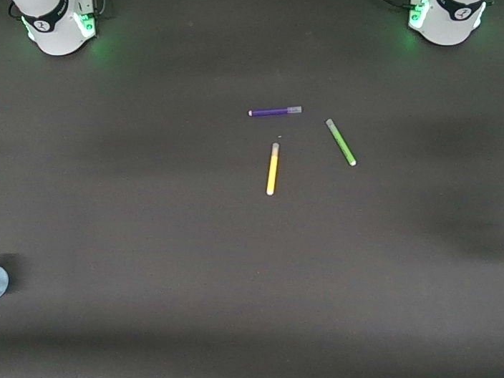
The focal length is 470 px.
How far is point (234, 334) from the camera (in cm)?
99.8
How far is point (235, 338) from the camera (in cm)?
99.5
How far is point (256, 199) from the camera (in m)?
1.10
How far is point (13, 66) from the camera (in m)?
1.26
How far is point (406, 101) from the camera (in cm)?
116.9
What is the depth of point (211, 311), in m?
1.02
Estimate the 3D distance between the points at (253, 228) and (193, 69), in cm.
45.9
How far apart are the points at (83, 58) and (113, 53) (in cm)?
8.2
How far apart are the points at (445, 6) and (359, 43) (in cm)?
22.0
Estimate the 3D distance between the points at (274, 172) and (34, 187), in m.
0.58
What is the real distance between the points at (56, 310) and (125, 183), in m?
0.32
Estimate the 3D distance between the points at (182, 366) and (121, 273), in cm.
24.4
